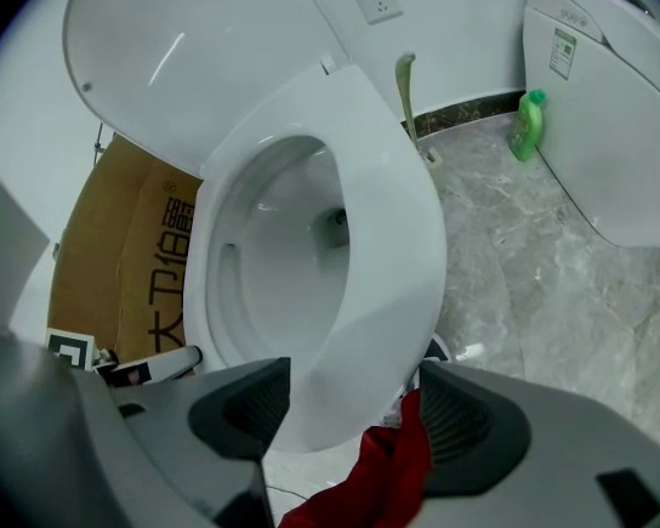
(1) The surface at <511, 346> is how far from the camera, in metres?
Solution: about 0.289 metres
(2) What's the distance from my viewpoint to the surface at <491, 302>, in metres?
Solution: about 0.340 metres
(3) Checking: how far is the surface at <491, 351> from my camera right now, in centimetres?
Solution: about 31.3 centimetres
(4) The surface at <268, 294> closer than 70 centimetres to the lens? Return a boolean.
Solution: true
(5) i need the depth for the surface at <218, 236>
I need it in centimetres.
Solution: about 29.3 centimetres
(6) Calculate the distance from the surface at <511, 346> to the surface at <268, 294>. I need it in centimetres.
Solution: about 55.3 centimetres
